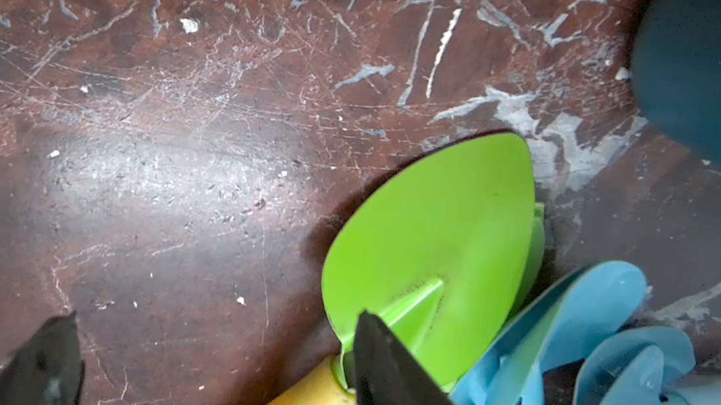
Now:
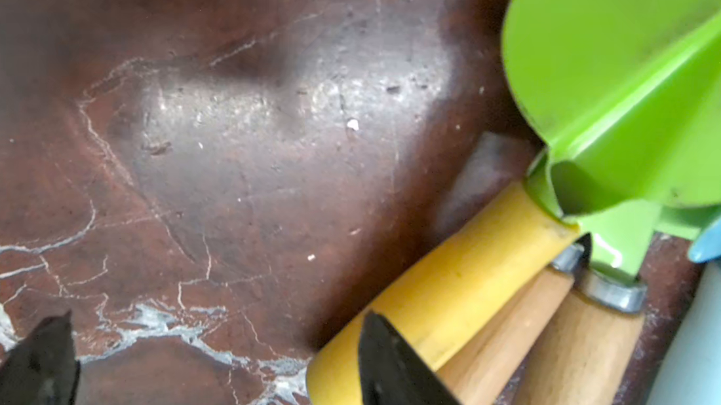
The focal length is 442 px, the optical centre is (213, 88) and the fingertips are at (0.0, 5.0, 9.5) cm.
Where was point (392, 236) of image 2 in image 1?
[259, 376]
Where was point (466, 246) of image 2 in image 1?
[294, 400]
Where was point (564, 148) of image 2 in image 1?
[350, 344]
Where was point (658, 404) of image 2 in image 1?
out of view
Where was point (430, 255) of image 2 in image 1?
[280, 397]
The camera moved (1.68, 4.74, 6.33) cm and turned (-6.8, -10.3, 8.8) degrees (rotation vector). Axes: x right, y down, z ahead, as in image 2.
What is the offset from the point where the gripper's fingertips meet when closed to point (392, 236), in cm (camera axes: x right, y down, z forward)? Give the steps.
In image 1: (259, 376)
Lens distortion: small, but non-square pixels can throw off triangulation
Depth ~ 14.5 cm
Right of the camera ~ 5.9 cm
Down from the camera ~ 4.6 cm
From the fingertips = (right, down, depth) - fingertips = (5.9, 4.6, 14.5) - (0.0, 5.0, 9.5) = (5.9, -0.4, 5.0) cm
Between the fingers? no
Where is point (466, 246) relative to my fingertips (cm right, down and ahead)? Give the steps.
In image 1: (294, 400)
Lens distortion: small, but non-square pixels can throw off triangulation
Depth ~ 12.5 cm
Right of the camera ~ 7.2 cm
Down from the camera ~ 4.2 cm
From the fingertips = (right, down, depth) - fingertips = (7.2, 4.2, 12.5) - (0.0, 5.0, 9.5) = (7.2, -0.8, 3.0) cm
Between the fingers? no
